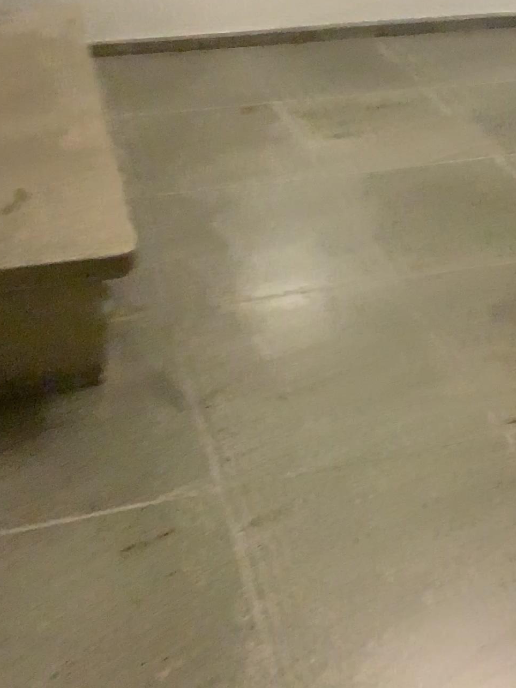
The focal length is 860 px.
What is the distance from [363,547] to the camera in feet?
5.71

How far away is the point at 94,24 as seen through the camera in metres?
3.90

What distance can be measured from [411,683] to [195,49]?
3.29 meters

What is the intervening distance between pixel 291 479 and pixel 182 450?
261mm

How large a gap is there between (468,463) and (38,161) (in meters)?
1.26

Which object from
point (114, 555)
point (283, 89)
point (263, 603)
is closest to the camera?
point (263, 603)

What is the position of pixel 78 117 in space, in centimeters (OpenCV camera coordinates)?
(-48, -61, 232)

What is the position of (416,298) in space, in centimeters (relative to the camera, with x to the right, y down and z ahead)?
(45, -13, 244)

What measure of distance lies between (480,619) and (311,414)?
0.65 meters

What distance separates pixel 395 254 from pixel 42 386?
1149mm

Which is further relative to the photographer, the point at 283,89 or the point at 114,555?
the point at 283,89

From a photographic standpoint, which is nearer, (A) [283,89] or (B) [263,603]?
(B) [263,603]

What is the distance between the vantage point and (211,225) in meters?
2.78

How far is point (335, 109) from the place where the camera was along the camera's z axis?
3.53 metres

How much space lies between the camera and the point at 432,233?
2737 mm

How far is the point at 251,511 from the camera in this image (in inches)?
71.7

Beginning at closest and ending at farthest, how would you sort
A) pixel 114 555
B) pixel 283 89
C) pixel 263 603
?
pixel 263 603 < pixel 114 555 < pixel 283 89

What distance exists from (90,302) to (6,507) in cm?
49

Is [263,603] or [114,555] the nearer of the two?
[263,603]

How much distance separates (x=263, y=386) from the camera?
7.03 feet

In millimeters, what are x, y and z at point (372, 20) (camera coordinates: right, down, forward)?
(565, -1604, 4215)

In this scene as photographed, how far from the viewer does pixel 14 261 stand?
1.77 meters

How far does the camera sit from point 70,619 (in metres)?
1.62
